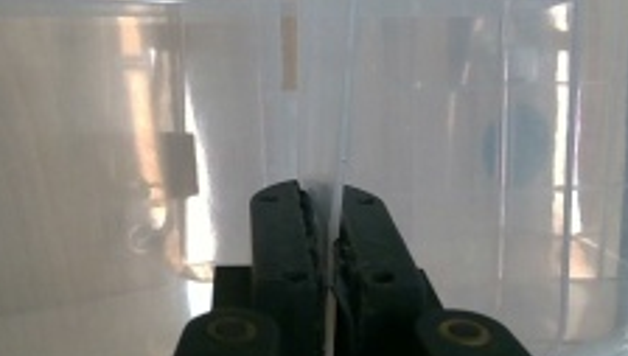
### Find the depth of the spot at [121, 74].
26.8 cm

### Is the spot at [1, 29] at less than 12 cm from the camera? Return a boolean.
false

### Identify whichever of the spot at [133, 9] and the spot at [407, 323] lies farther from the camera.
the spot at [133, 9]

